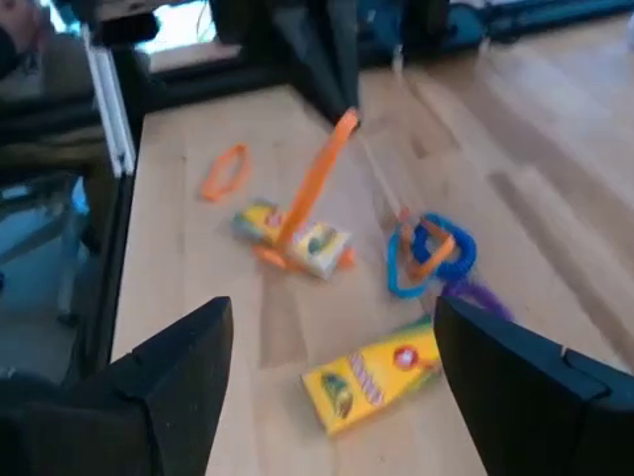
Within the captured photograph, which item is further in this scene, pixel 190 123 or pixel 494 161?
pixel 190 123

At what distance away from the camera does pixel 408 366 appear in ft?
0.837

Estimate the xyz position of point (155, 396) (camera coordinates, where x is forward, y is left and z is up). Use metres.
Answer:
(0.060, 0.023, -0.022)

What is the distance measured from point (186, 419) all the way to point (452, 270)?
26.0cm

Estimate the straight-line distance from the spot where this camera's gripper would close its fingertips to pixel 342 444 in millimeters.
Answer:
164

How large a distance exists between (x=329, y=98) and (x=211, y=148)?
282 millimetres

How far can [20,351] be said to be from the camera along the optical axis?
124.3 cm

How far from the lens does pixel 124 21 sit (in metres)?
0.188

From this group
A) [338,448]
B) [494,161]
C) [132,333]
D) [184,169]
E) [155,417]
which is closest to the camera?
[155,417]

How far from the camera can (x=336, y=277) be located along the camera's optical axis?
319 millimetres

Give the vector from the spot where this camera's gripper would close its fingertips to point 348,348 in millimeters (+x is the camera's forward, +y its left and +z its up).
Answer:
(170, -13, -54)

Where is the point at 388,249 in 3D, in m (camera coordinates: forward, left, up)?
(0.328, -0.055, -0.008)

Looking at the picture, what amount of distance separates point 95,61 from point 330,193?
28.0 cm

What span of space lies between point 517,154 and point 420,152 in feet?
0.279

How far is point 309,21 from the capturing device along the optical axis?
0.183 meters

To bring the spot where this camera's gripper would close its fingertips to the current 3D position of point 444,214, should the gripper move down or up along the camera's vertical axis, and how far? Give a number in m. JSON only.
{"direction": "up", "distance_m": 0.037}

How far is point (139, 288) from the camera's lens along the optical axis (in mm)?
328

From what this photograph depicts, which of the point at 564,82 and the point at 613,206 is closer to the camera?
the point at 613,206

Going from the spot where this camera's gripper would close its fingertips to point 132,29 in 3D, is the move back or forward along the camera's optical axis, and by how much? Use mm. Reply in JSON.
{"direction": "forward", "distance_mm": 83}

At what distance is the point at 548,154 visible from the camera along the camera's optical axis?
0.388 meters

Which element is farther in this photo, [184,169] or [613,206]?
[184,169]

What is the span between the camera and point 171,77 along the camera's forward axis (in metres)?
0.514

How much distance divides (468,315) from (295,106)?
0.428 meters

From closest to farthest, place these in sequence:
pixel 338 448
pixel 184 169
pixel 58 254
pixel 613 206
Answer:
pixel 338 448 → pixel 613 206 → pixel 184 169 → pixel 58 254

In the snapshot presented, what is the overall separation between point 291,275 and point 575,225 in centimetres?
22.0

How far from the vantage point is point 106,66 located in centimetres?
42.6

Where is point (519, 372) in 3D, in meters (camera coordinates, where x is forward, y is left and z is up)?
(0.073, -0.034, -0.023)
